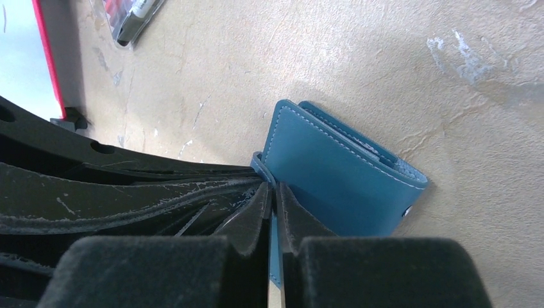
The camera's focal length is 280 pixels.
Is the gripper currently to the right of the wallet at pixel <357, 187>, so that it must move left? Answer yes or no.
no

